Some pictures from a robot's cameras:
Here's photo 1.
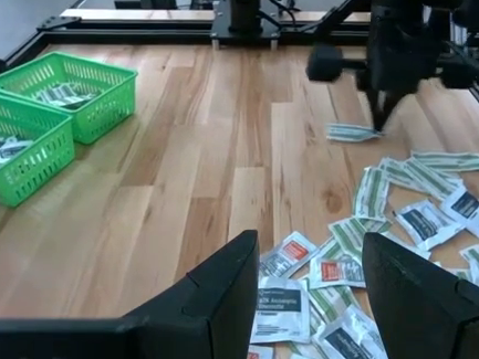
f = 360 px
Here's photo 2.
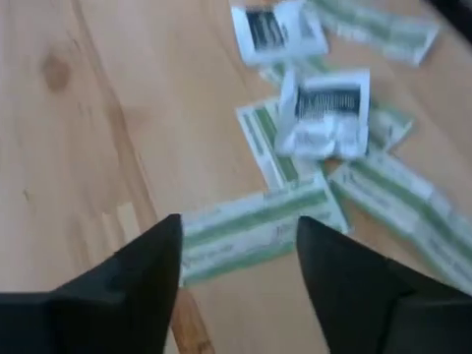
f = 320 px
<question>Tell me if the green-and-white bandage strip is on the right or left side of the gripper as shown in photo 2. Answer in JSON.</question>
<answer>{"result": "right"}</answer>
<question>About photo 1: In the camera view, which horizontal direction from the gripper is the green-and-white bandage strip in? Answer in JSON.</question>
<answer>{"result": "right"}</answer>
